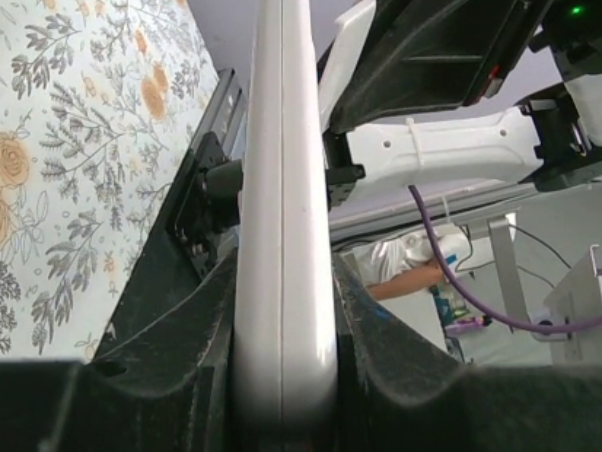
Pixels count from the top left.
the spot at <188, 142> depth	57 cm
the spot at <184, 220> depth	50 cm
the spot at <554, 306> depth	93 cm
